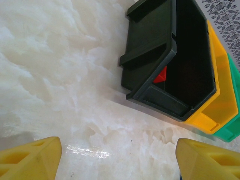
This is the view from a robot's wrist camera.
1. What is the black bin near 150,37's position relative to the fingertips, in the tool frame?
right by 3.7 cm, up by 5.3 cm, forward by 11.5 cm
